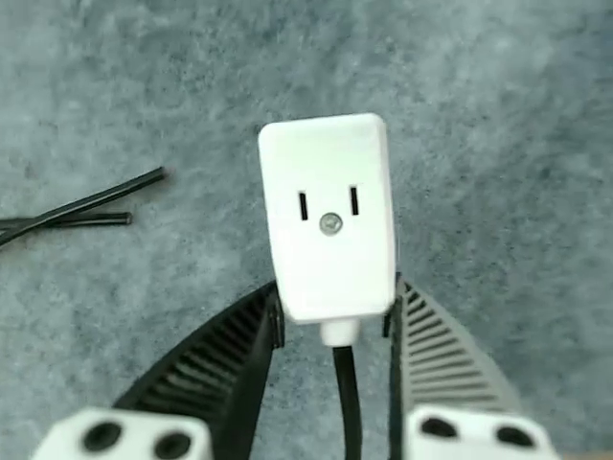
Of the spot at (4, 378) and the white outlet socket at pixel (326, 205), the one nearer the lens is the white outlet socket at pixel (326, 205).
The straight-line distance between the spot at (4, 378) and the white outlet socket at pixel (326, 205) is eighteen centimetres.
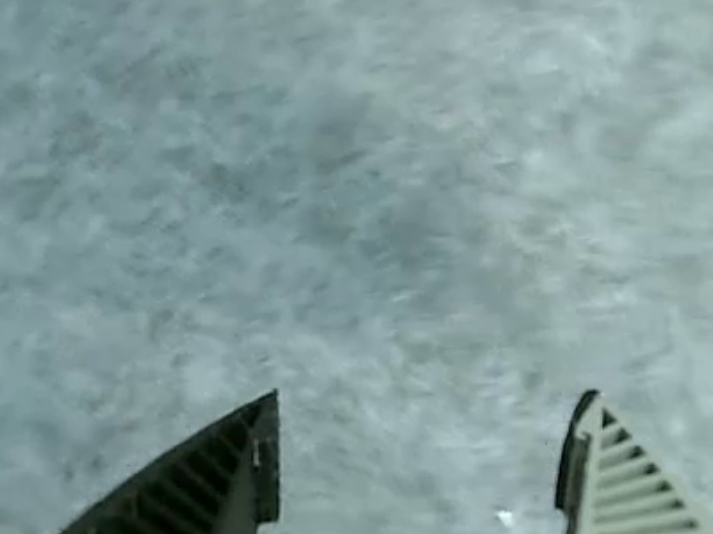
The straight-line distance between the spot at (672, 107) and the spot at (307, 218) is seven centimetres.
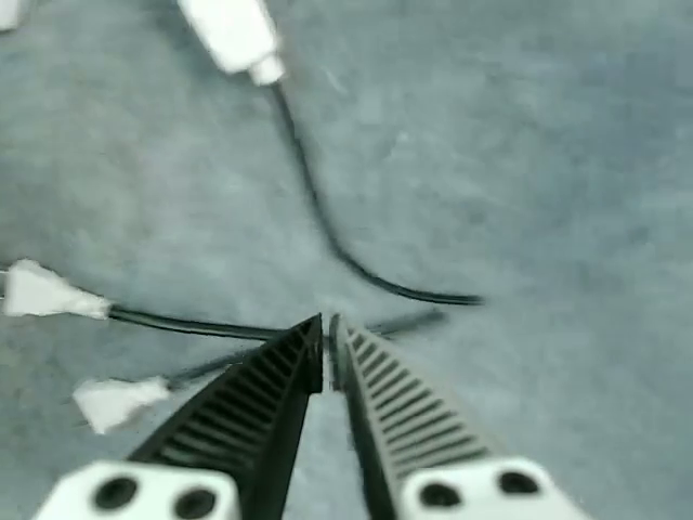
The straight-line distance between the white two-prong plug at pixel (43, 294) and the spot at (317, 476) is fifteen centimetres.
